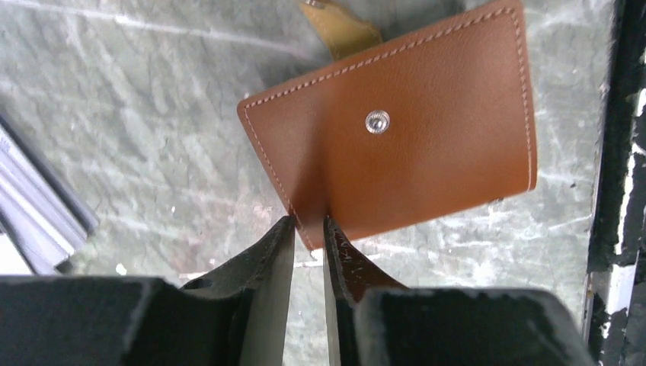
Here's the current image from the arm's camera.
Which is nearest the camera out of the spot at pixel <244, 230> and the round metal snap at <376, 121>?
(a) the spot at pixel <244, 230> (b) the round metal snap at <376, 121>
b
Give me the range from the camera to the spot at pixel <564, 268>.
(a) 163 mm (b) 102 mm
a
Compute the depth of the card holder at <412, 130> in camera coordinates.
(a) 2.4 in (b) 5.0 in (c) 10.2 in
b
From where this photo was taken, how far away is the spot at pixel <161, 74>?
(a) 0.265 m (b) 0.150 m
b
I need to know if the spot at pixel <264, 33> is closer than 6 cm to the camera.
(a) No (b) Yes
a
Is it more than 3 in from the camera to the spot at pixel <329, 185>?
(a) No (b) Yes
b
